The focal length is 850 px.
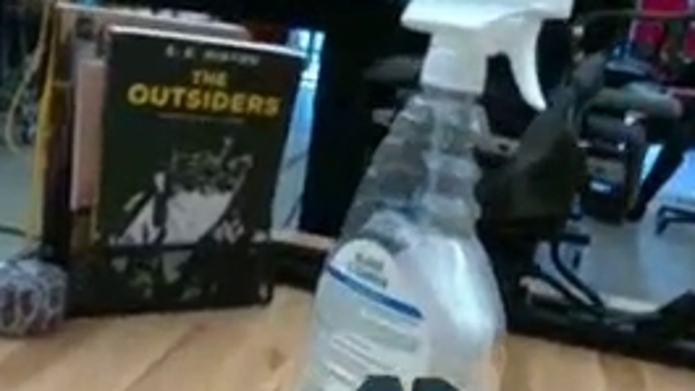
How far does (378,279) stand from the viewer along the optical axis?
438mm

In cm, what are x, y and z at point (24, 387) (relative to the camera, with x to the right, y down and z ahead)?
(-19.7, 11.7, 50.6)

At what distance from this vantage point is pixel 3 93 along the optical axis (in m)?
4.376

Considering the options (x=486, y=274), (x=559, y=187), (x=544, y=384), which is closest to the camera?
(x=486, y=274)

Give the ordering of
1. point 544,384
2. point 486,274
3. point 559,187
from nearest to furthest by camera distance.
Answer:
point 486,274
point 559,187
point 544,384

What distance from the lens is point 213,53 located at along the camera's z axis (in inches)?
23.90

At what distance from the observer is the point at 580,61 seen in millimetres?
549

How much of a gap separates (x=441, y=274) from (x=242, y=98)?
0.265 m

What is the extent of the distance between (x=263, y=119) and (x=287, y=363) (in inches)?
7.17

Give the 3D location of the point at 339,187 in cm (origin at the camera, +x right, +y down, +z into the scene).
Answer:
(-1.1, -0.8, 111.4)

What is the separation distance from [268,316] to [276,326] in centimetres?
2.5

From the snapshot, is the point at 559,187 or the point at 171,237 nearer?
the point at 559,187

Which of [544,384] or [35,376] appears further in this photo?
[544,384]

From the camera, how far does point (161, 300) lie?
656 millimetres

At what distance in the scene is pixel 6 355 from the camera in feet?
1.791

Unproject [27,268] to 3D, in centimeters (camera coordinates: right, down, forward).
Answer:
(-22.2, 5.2, 58.5)

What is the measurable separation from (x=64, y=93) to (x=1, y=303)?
0.163 meters

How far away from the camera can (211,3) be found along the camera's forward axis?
3.559 ft

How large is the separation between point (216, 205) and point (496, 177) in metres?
0.242

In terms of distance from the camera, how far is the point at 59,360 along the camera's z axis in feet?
1.802

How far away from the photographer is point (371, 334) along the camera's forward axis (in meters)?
0.446

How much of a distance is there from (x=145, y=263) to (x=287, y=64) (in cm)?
18.3
